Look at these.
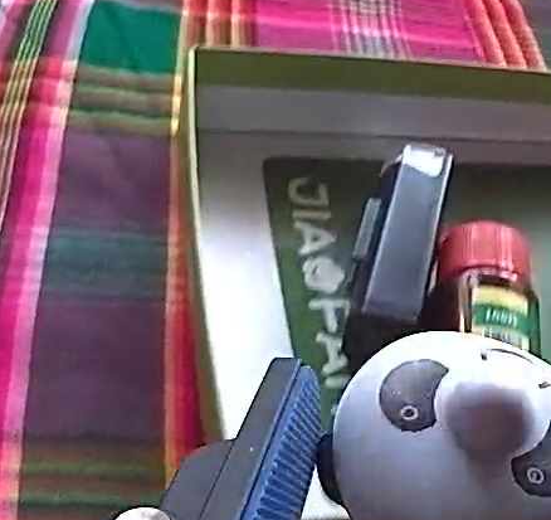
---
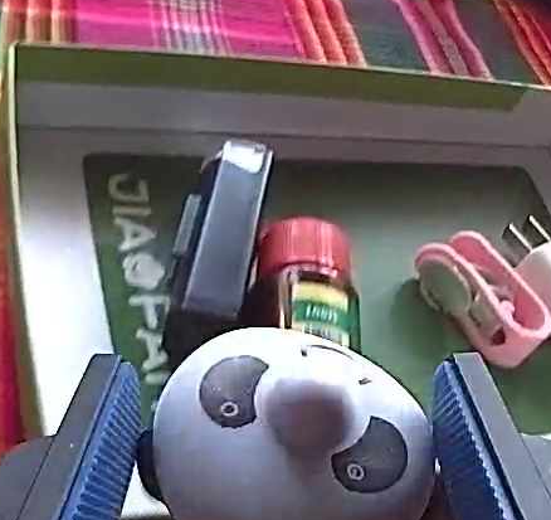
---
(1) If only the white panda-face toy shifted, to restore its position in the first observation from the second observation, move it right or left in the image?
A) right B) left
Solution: A) right
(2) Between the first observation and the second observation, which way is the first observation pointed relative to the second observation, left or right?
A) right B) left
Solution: B) left
